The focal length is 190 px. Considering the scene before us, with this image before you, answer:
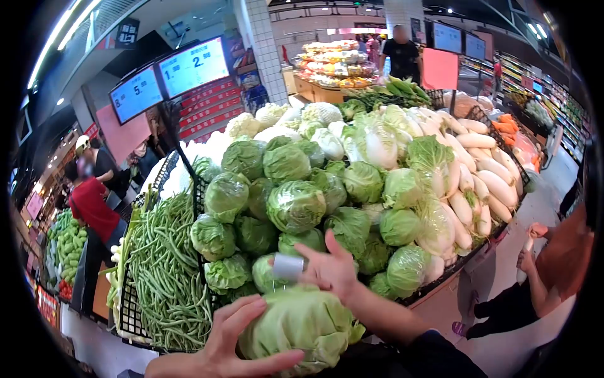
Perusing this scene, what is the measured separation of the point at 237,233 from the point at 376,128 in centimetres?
53.2

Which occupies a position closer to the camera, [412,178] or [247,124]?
[412,178]

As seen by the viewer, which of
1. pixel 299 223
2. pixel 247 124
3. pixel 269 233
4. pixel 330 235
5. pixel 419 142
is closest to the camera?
pixel 330 235

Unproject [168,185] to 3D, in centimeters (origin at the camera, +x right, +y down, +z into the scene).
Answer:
(-69.2, 1.4, 80.6)

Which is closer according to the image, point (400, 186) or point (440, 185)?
point (400, 186)

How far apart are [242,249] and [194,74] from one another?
555mm

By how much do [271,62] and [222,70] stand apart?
184.7 cm

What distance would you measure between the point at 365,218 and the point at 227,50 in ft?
10.84

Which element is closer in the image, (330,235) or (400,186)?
(330,235)

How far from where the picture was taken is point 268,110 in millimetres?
973

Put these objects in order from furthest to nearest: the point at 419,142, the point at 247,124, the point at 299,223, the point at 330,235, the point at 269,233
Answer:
the point at 247,124
the point at 419,142
the point at 269,233
the point at 299,223
the point at 330,235

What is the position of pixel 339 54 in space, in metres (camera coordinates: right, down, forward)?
(0.525, -1.948, 2.426)

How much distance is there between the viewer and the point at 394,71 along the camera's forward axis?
198.6 centimetres

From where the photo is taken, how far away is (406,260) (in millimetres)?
404

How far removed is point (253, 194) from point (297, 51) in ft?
19.43

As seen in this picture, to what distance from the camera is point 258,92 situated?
2306 millimetres

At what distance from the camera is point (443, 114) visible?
0.83m

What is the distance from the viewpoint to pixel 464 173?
1.822 ft

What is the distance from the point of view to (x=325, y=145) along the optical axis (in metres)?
0.76

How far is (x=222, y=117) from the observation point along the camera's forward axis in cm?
289.0

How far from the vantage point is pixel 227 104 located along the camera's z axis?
2.92 metres

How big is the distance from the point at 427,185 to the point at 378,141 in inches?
9.18

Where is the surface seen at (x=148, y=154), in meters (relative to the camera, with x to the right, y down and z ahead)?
(-1.854, -0.341, 1.730)
